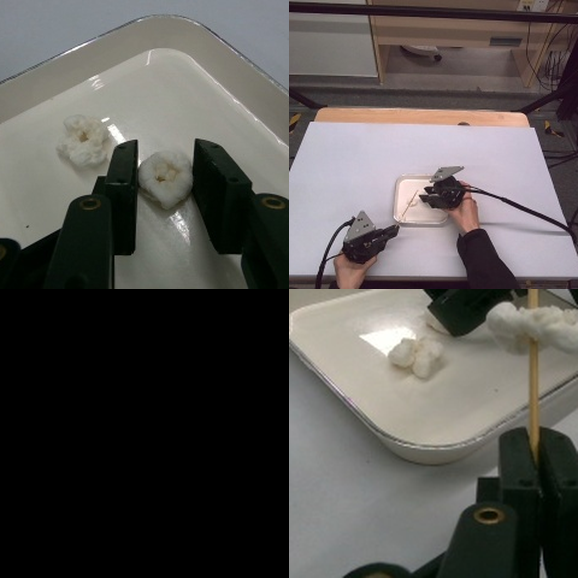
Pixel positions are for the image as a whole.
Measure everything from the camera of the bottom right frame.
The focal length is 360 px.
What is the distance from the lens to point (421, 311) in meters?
0.23

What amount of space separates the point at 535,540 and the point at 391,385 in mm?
127

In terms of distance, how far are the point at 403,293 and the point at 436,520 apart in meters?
0.16

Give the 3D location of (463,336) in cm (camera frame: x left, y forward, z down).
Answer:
(-1.8, 21.0, -5.6)

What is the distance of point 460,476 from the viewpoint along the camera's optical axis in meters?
0.15

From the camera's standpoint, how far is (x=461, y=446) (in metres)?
0.13

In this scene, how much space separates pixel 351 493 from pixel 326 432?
33 mm

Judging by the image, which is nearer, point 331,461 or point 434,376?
point 331,461

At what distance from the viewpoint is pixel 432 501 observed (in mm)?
138

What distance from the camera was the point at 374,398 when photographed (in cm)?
17.2

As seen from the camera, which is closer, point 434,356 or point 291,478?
point 291,478

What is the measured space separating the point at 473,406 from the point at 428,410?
21 mm

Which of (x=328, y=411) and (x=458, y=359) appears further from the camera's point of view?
(x=458, y=359)

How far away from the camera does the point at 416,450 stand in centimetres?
13.3

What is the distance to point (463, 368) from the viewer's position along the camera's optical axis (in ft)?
0.62

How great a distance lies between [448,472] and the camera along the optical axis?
148 millimetres

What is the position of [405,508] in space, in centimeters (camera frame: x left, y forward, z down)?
(1.0, 13.6, 2.8)
